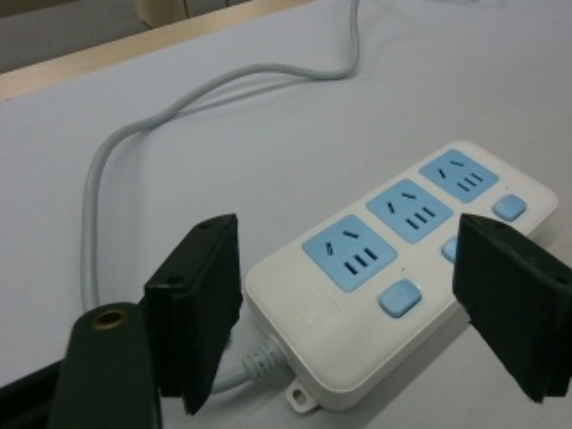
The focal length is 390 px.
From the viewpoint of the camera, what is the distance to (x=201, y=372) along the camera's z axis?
0.244 feet

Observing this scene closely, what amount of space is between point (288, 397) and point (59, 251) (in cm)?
15.6

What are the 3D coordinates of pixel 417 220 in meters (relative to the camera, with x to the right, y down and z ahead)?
(0.067, 0.003, 0.193)

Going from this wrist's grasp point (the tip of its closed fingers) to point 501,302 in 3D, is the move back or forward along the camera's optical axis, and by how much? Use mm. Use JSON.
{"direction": "back", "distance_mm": 33}

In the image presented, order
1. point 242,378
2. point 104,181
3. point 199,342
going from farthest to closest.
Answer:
point 104,181, point 242,378, point 199,342

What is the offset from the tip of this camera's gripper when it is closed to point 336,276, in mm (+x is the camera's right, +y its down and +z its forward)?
(5, 20, 62)

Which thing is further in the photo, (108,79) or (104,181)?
(108,79)

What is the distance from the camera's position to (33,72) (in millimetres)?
402

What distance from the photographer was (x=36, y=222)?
0.806 feet

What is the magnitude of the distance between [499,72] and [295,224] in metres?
0.264

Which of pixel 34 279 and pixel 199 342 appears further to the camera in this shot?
pixel 34 279

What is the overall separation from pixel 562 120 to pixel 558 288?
301mm

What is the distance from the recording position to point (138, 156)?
0.927 ft

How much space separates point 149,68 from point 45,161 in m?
0.136

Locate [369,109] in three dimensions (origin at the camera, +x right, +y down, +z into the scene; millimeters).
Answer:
(68, -85, 312)

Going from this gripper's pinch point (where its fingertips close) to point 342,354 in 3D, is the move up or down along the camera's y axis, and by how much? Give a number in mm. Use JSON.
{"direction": "down", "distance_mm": 48}

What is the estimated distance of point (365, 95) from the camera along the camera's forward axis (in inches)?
12.81

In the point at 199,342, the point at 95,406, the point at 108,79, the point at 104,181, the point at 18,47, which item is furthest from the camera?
the point at 18,47

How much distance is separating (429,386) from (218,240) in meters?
0.131

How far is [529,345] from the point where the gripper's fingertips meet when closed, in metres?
0.053

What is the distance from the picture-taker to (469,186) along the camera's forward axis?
0.679 feet

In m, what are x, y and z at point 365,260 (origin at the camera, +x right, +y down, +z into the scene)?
(0.037, 0.021, 0.179)

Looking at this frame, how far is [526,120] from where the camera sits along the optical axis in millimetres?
295

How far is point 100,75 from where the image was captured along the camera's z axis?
363mm

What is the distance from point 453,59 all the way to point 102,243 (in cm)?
34.3

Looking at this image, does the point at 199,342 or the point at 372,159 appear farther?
the point at 372,159

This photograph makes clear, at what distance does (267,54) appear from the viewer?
1.251 ft
